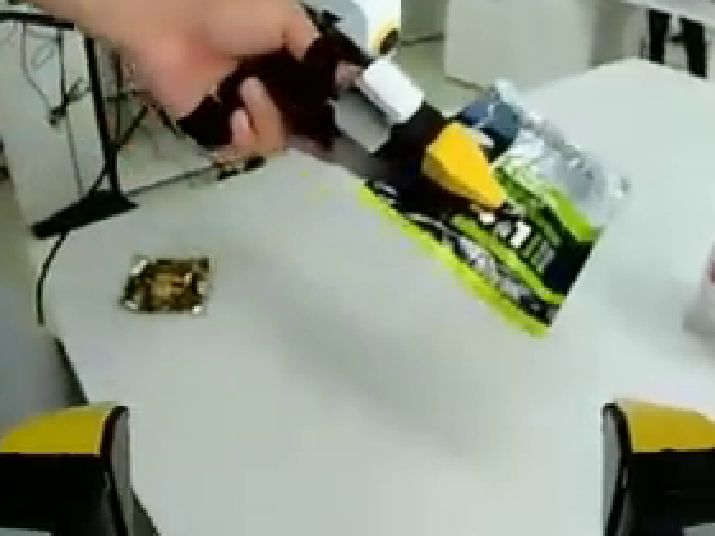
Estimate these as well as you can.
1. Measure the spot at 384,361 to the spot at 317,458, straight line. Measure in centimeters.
Somewhere around 8.0 cm.
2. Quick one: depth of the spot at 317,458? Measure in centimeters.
It's 26.8 cm away.
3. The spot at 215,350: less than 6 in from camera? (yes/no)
No.
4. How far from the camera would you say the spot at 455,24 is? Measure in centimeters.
Roughly 289.9 cm.
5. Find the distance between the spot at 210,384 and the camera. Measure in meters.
About 0.304 m.
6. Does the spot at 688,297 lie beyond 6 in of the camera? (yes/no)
Yes.
